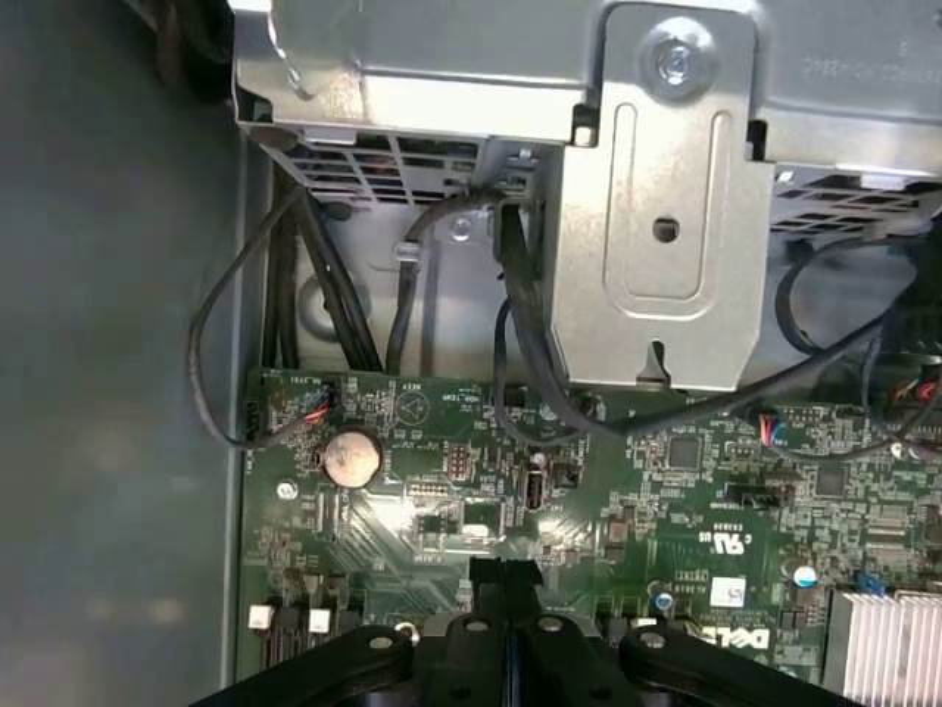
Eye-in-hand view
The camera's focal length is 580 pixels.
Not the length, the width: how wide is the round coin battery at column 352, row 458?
2.3 cm, roughly.
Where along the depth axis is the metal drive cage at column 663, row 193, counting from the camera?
It's 13.0 cm away.
